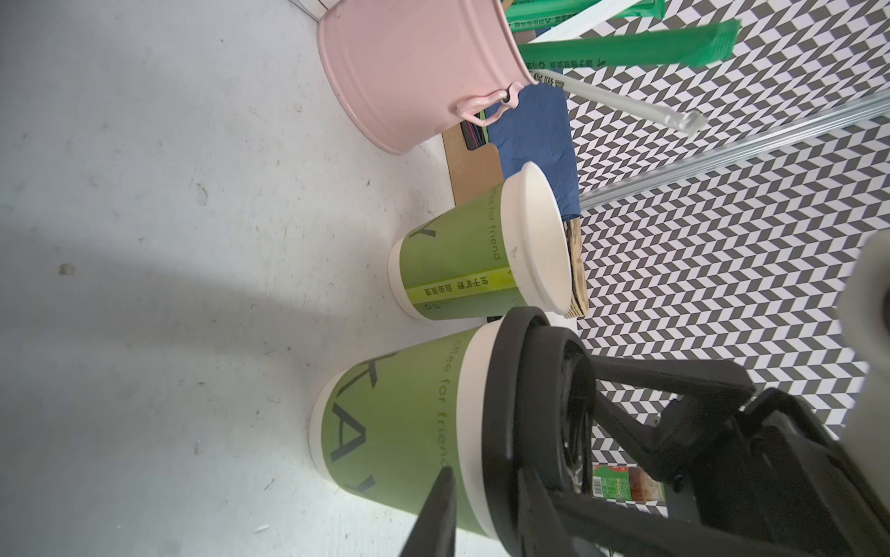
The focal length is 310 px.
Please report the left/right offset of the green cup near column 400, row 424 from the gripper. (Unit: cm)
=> Close to 2.9 cm to the left.
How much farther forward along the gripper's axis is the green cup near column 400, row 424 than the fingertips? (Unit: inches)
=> It's 1.1 in.
